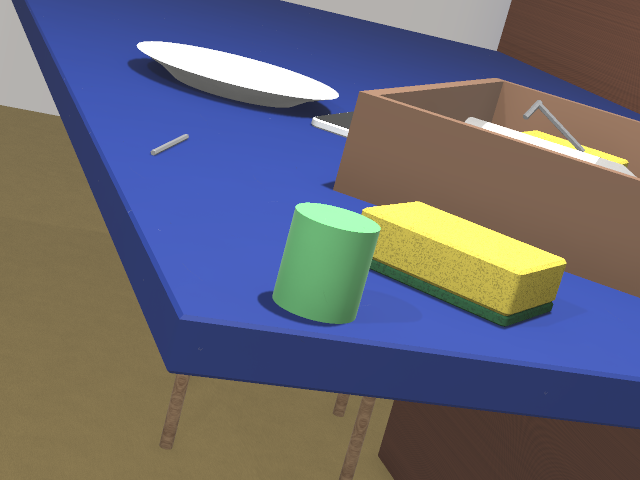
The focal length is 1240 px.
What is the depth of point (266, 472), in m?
2.574
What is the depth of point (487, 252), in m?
0.701
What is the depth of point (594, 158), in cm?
96.7
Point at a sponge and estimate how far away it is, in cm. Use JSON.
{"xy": [464, 263], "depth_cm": 69.6}
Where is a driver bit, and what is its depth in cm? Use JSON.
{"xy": [169, 144], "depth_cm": 89.9}
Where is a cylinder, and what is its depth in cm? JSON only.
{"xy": [325, 263], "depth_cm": 60.8}
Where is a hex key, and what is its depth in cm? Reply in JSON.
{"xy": [556, 123], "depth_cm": 111.2}
